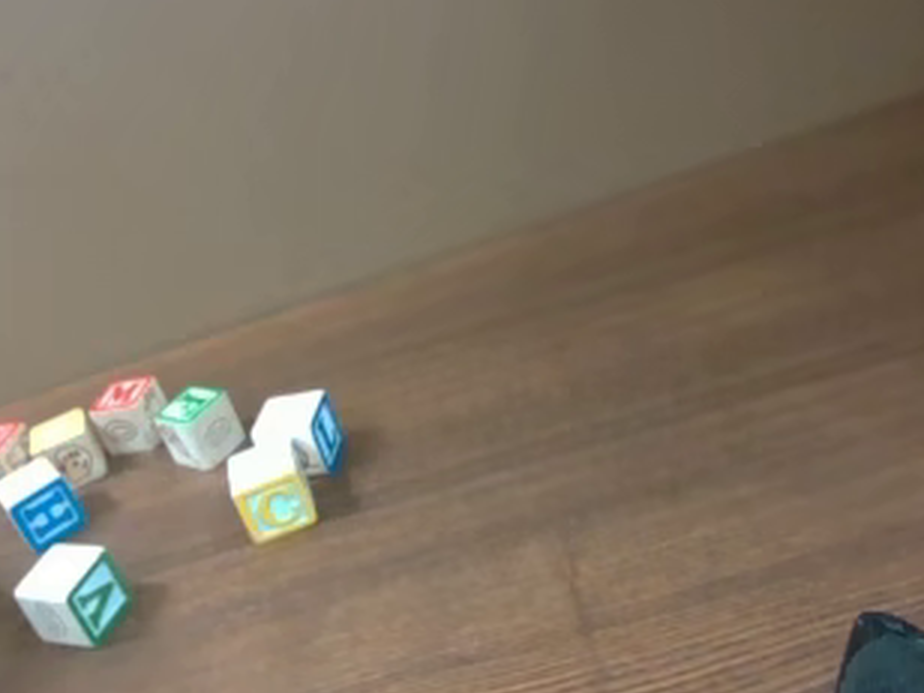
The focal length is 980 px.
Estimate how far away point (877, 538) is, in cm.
32.2
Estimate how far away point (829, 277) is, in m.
0.467
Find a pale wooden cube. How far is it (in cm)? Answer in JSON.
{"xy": [202, 427], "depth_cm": 49.1}
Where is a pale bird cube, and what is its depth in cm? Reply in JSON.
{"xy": [295, 421], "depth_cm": 45.2}
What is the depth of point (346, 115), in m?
0.596
